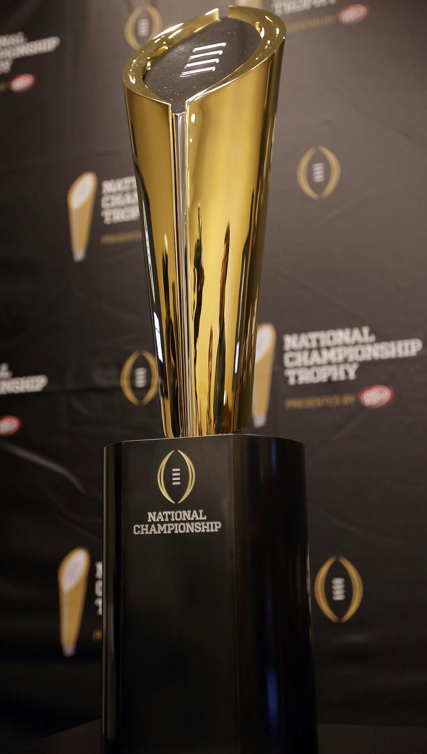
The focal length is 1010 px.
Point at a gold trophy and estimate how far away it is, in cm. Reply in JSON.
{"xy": [205, 209], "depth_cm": 153.8}
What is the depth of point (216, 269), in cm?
153.7
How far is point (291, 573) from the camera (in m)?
1.461
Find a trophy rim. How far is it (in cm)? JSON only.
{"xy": [195, 26], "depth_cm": 162.3}
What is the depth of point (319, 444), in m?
2.355
